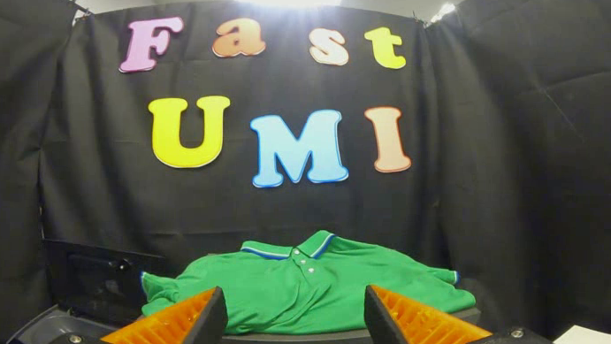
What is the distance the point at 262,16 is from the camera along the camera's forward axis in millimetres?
1175

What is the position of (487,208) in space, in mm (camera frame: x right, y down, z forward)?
(670, 154, 910)

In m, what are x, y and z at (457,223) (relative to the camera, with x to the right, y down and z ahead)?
(0.607, 0.235, 1.030)

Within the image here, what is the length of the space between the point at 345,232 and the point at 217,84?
2.800 ft

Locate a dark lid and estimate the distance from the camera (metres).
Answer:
(97, 278), 0.493 metres

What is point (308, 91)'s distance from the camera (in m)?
1.136

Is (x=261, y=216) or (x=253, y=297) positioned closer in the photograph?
(x=253, y=297)

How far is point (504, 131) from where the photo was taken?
85.2 centimetres

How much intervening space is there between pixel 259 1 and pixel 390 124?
944 millimetres

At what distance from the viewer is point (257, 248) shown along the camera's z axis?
51.7cm

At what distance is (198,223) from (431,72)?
1247 mm

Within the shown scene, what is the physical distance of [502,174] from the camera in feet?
2.816

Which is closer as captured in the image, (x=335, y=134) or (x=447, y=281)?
(x=447, y=281)

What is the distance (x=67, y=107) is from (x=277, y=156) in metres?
0.934

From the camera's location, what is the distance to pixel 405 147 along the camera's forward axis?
1144 mm

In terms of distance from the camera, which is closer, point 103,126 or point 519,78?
point 519,78

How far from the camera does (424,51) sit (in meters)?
1.201

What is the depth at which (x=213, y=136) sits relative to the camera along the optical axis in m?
1.076

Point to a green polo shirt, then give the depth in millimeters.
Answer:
[306, 286], 355 millimeters
